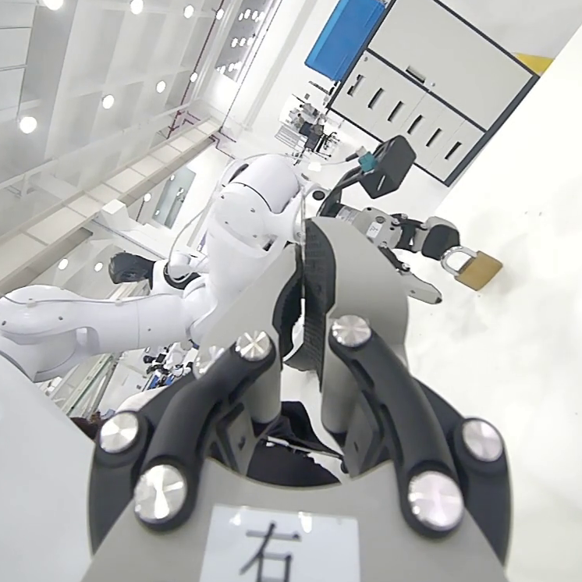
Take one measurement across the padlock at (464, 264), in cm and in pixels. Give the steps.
True size ≈ 5.8 cm
Opposite edges: (444, 254), (492, 278)
Apparent size = √((492 − 444)² + (278 − 254)²) = 54 px
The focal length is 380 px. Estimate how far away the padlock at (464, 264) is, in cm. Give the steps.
Distance from the camera = focal length × true size ÷ apparent size = 380 × 5.8 ÷ 54 = 40.8 cm
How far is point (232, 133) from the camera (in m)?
6.158
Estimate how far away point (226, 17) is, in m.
5.933
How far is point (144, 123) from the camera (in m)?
5.854
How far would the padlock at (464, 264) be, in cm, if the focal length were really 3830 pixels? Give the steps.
Distance from the camera = focal length × true size ÷ apparent size = 3830 × 5.8 ÷ 54 = 411.4 cm
